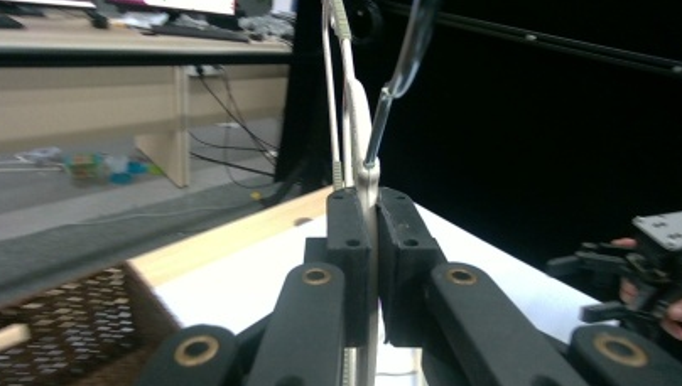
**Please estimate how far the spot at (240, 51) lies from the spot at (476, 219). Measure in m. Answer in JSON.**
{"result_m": 1.00}

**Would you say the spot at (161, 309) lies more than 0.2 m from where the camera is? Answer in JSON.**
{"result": true}

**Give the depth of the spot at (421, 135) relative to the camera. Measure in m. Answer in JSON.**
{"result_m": 1.33}

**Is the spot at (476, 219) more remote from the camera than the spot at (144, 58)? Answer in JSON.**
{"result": true}

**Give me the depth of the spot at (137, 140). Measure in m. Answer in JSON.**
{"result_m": 2.13}

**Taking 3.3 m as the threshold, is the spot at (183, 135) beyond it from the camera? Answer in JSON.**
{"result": false}

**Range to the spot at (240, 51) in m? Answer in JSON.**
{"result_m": 1.26}

